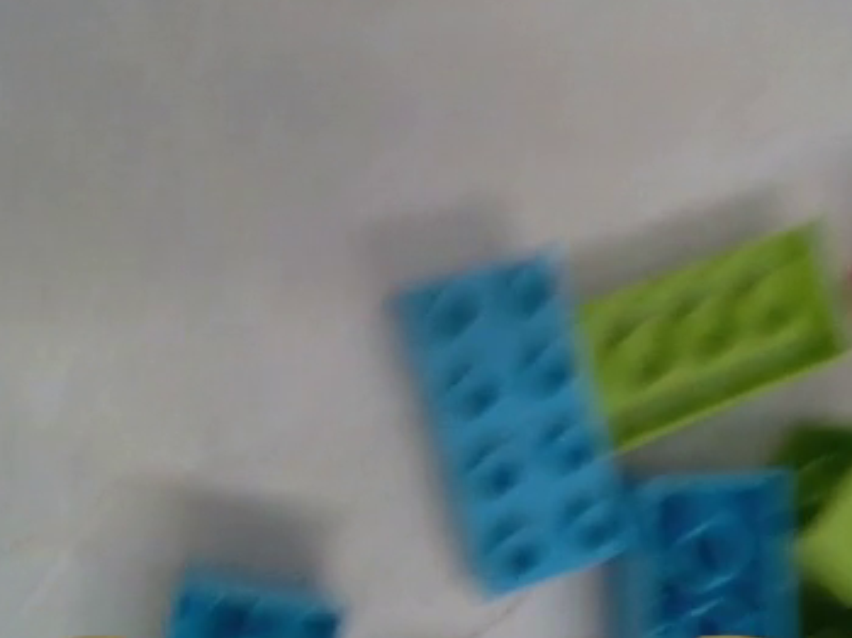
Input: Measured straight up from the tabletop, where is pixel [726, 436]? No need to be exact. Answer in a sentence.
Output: It's 0 inches up.
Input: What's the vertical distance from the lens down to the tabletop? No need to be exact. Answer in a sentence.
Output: The camera is at 8 inches.
